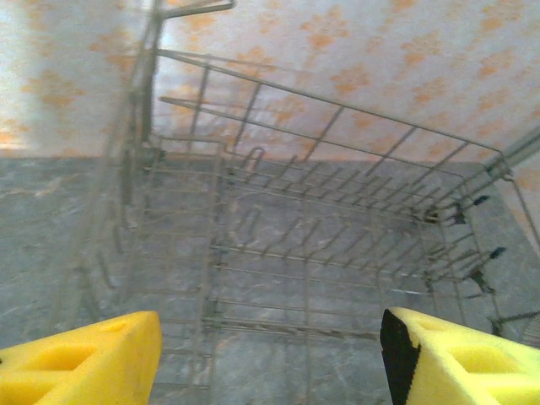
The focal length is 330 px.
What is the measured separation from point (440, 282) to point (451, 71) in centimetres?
32.4

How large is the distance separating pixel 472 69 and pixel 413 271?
0.31 m

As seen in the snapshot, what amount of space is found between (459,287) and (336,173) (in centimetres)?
27.5

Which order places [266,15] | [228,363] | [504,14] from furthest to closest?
[504,14] → [228,363] → [266,15]

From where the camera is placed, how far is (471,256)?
1.904 ft

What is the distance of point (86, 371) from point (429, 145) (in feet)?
2.28

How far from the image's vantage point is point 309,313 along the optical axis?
0.44 m

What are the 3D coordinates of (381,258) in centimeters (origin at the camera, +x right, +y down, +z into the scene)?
(18.1, 8.7, 51.8)

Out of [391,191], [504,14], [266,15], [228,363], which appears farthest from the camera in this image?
[391,191]

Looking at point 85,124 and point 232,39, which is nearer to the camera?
point 232,39

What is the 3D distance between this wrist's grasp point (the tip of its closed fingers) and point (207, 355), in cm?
31.6

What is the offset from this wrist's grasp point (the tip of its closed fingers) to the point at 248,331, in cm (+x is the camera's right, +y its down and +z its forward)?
(-2.2, 12.0, 30.7)

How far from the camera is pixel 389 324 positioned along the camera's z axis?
0.09 meters

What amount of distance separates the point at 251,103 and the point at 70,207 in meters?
0.26

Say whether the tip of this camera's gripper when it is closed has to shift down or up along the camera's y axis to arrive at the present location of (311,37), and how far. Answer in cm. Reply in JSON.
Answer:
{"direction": "up", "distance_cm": 22.4}

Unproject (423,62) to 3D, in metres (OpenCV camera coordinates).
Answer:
(0.215, -0.192, 0.447)

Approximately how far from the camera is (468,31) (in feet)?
1.37

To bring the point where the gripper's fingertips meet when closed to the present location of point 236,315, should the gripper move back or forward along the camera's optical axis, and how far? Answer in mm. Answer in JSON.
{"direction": "forward", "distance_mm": 312}

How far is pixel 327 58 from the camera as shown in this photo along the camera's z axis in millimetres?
408

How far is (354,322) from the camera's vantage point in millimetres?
450

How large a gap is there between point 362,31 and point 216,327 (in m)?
0.39

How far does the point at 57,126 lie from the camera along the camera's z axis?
0.41m

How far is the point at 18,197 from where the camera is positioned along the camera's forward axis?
394mm

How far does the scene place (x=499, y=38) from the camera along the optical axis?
1.436ft

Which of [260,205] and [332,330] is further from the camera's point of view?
[260,205]

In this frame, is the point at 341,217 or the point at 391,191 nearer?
the point at 341,217

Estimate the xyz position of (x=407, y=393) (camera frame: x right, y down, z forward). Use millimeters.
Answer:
(33, 44, 77)
